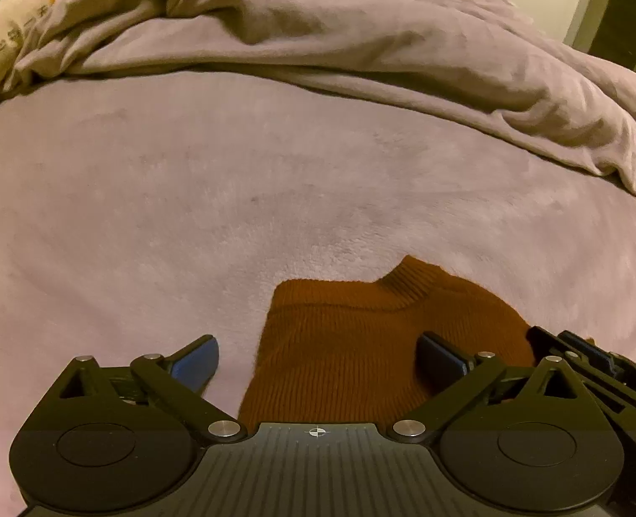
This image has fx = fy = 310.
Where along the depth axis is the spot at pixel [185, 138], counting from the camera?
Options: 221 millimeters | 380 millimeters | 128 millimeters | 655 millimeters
221 millimeters

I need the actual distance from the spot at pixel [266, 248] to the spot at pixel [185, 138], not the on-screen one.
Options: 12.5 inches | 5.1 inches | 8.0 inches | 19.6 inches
5.1 inches

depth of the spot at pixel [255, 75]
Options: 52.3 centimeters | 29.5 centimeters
29.5 centimeters

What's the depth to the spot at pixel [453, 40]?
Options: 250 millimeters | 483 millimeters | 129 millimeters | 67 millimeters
250 millimeters

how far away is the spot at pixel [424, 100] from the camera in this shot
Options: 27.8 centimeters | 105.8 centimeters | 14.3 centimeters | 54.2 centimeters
27.8 centimeters

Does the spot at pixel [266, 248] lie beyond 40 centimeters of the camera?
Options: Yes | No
No

